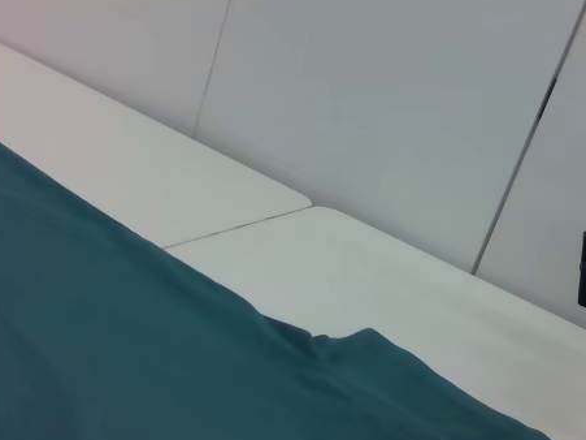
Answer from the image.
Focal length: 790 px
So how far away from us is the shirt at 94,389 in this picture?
Roughly 0.428 m
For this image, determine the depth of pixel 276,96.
Roughly 0.910 m
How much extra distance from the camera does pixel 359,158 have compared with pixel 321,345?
Roughly 0.322 m
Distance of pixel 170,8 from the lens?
Roughly 0.953 m
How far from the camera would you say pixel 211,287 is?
Roughly 0.585 m
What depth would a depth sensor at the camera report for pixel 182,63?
Roughly 0.959 m
